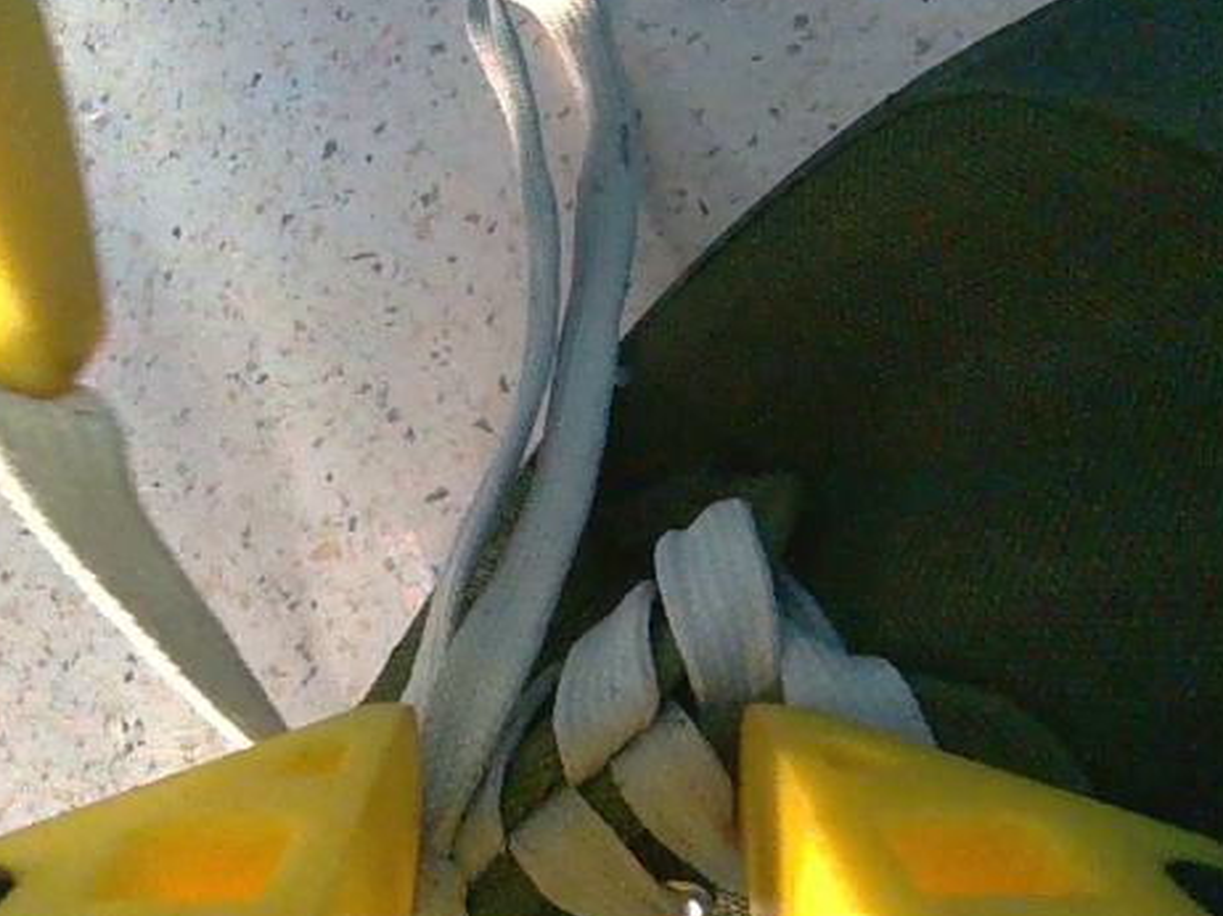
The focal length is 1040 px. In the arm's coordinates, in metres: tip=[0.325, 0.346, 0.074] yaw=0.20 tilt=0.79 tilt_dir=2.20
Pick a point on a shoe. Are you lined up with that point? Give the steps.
Shoe: pixel (1039, 313)
Spot straight below the gripper: (586, 756)
Gap right in the picture ≈ 0.042 m
Gap up in the picture ≈ 0.043 m
Picture right, in the arm's axes = (cos(yaw), sin(yaw)) = (cos(0.20), sin(0.20)) = (0.980, 0.199)
Picture up, in the arm's axes = (-sin(yaw), cos(yaw)) = (-0.199, 0.980)
Move = gap right × picture right + gap up × picture up = 0.042 × (0.980, 0.199) + 0.043 × (-0.199, 0.980) = (0.033, 0.050) m
New position = tip + move = (0.325, 0.346) + (0.033, 0.050) = (0.358, 0.396) m
Length of the move = √(0.033² + 0.050²) = 0.060 m
Lined up (within 0.02 m)? 0.060 ≥ 0.02, so no
